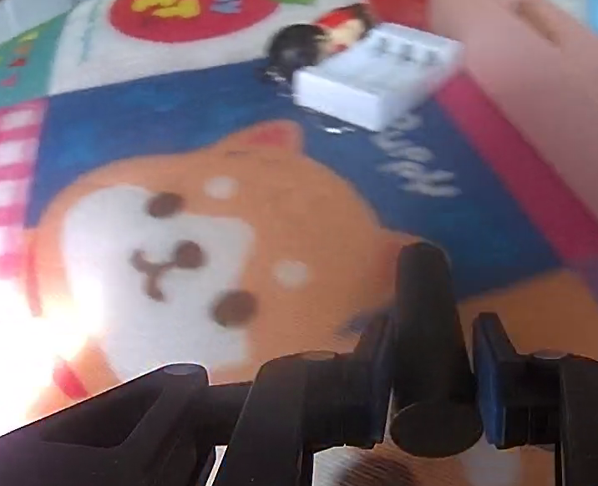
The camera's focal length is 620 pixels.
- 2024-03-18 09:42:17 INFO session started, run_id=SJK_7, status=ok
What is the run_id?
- SJK_7
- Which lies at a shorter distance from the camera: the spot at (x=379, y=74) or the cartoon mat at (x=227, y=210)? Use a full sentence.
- For the spot at (x=379, y=74) versus the cartoon mat at (x=227, y=210), closer to the camera is the cartoon mat.
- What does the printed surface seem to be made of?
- soft fabric
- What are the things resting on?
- a colourful cartoon-print mat or blanket
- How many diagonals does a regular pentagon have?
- five
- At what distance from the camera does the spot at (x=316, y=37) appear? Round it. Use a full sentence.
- Looking through the camera, the spot at (x=316, y=37) is about 12 inches away.
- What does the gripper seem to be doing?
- holding a black cylinder
